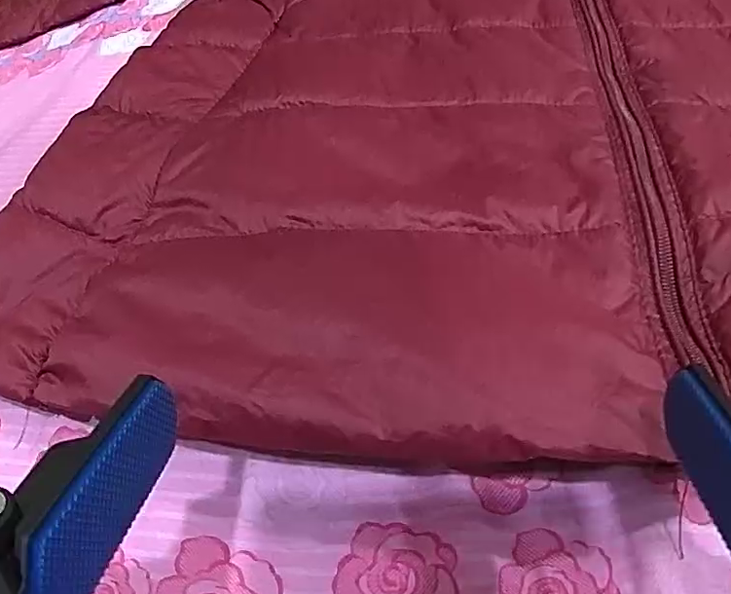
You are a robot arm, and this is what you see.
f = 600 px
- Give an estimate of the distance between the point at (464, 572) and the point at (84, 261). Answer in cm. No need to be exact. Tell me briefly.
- 17 cm
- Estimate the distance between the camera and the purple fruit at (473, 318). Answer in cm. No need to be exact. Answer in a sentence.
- This image doesn't seem to have a purple fruit in it.
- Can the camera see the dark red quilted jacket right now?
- yes
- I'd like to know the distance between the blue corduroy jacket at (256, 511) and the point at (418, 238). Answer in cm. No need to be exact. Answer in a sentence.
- The camera can't see the blue corduroy jacket from here.
